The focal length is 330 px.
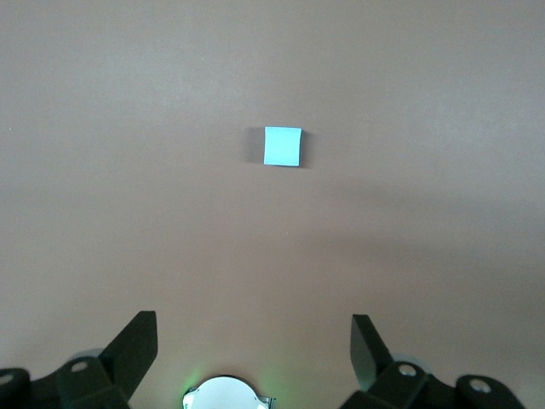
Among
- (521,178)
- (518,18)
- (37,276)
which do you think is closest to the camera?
(518,18)

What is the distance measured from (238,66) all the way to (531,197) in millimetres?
592

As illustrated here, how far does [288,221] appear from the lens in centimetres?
63.5

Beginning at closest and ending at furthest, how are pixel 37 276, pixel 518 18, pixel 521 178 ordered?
pixel 518 18
pixel 521 178
pixel 37 276

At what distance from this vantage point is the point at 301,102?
588 millimetres

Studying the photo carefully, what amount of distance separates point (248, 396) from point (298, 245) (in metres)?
0.351

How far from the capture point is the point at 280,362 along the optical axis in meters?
0.702

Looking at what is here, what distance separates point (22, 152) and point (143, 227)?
0.870ft

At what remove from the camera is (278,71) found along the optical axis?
0.577 m

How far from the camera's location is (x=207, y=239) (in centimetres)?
64.7

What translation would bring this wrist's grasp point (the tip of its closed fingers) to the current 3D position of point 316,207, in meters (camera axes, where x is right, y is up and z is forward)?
(0.088, 0.064, 0.463)

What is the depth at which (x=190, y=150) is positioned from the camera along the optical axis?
2.004 ft

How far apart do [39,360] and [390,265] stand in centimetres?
77.8

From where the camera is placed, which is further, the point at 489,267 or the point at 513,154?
the point at 489,267

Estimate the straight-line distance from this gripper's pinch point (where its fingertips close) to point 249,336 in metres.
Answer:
0.568

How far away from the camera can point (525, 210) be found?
2.024 feet

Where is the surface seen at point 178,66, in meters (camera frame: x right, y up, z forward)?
(-0.171, 0.251, 0.580)

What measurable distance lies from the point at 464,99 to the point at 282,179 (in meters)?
0.352

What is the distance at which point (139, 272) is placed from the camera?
66.6 centimetres

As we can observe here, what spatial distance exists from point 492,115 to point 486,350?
47.4 cm

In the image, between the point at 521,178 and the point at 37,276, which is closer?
the point at 521,178

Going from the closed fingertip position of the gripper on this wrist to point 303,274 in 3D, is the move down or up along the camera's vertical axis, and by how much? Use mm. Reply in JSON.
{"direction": "down", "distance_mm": 70}

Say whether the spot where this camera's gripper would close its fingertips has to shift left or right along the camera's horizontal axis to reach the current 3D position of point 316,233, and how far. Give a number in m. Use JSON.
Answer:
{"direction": "right", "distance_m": 0.090}

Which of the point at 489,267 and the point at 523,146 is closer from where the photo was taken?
the point at 523,146

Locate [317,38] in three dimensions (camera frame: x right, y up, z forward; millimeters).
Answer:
(72, 291, 564)

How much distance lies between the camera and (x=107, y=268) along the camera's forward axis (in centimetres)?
66.7

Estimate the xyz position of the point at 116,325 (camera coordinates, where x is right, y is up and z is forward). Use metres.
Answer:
(-0.336, -0.247, 0.693)
